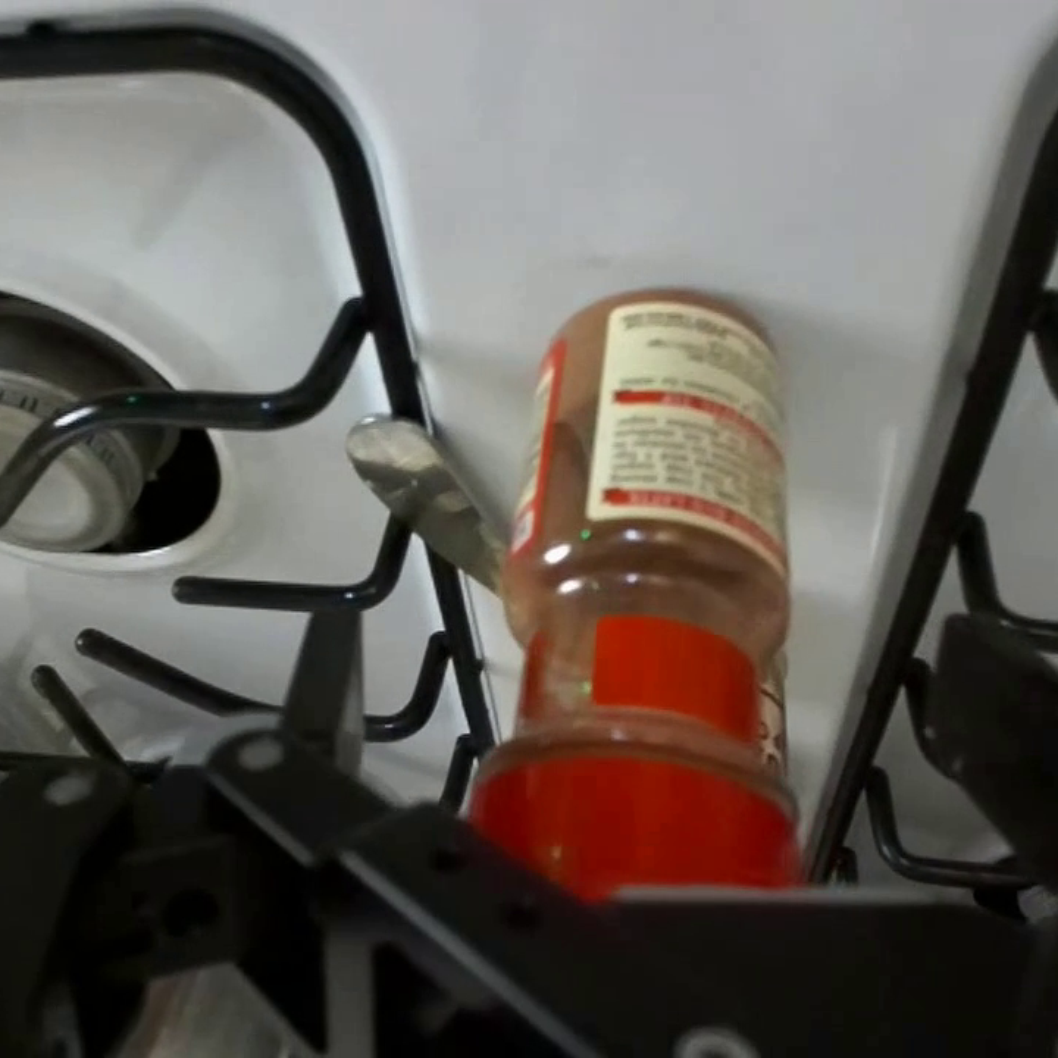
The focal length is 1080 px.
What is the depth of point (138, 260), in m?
0.229
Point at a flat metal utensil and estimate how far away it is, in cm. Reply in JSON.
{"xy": [432, 494], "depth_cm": 23.3}
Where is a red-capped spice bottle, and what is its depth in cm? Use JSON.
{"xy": [651, 545], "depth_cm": 15.2}
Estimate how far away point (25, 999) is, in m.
0.082
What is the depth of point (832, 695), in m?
0.275
